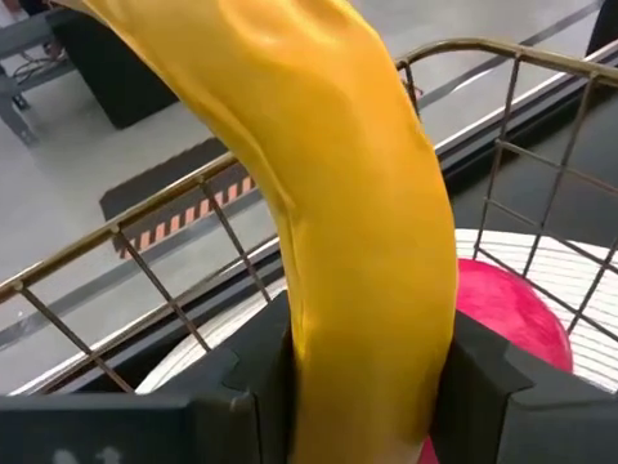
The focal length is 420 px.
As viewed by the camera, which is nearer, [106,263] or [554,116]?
[554,116]

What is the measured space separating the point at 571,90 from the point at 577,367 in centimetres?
22.0

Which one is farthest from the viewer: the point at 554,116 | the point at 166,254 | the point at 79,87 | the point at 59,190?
the point at 79,87

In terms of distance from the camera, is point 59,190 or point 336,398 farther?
point 59,190

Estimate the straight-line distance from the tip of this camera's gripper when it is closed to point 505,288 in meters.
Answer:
0.056

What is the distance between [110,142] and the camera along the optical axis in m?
2.149

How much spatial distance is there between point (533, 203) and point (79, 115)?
2.739m

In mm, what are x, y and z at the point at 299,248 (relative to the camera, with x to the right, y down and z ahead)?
(-2, 3, 75)

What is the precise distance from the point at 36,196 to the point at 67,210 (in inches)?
10.64

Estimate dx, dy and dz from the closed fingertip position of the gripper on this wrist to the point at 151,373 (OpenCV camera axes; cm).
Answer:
(-9.6, 5.5, 11.2)

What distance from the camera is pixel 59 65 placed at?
2360 millimetres

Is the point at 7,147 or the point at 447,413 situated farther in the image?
the point at 7,147

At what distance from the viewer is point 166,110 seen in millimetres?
2262

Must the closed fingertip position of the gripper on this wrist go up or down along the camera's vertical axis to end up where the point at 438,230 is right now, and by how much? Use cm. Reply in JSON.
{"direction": "up", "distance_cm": 2.0}

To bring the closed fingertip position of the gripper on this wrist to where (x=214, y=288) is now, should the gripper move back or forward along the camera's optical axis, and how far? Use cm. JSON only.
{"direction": "forward", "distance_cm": 13.2}

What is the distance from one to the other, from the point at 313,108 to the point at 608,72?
0.344 feet

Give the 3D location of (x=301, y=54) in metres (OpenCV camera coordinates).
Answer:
(-0.001, -0.028, 0.066)

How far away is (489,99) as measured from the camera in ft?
5.536

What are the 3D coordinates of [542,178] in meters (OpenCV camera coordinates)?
(0.153, -0.035, 0.269)

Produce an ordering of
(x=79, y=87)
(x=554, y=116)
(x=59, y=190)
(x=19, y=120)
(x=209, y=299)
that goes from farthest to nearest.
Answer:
(x=79, y=87), (x=19, y=120), (x=59, y=190), (x=554, y=116), (x=209, y=299)

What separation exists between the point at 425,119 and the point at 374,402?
1749 millimetres

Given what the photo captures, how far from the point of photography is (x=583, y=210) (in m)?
0.244

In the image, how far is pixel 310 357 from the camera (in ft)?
0.256

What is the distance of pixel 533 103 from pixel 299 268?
11.72 inches

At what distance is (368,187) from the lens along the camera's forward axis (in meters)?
0.069

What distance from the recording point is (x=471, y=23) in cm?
216.1

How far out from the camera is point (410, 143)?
0.071m
